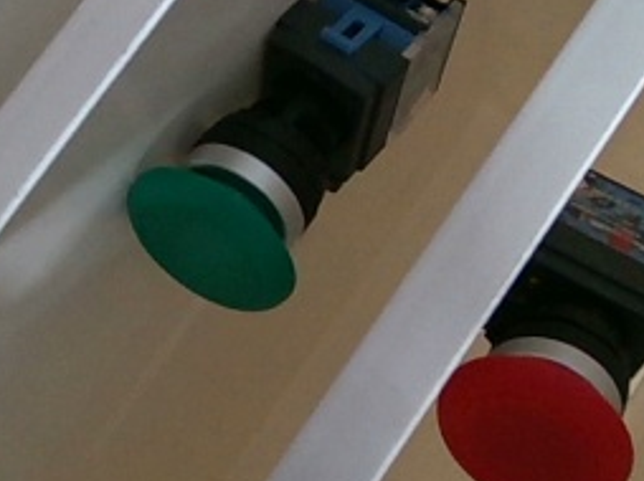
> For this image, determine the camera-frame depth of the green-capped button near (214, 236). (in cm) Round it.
The depth is 19 cm.
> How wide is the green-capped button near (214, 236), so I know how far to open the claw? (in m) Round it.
My estimate is 0.04 m.
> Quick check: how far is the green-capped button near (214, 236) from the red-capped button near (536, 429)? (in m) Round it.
approx 0.07 m
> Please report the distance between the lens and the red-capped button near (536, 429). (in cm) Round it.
Looks like 19 cm.
